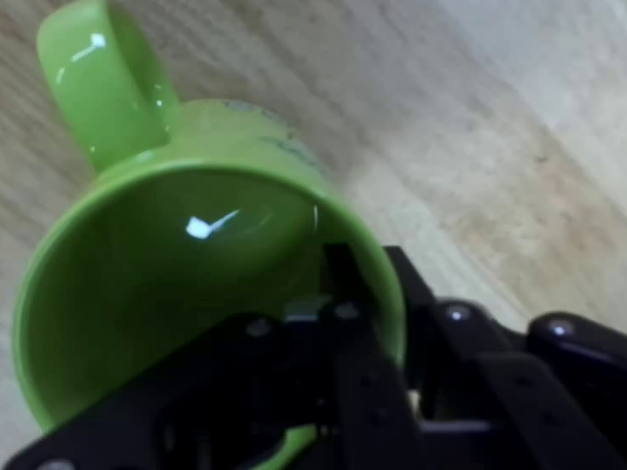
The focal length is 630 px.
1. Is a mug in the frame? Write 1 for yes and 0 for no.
1
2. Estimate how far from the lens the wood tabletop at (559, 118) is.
Approx. 0.243 metres.
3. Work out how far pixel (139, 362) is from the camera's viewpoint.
Approx. 0.192 metres.
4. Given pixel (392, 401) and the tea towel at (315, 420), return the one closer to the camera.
Not found.
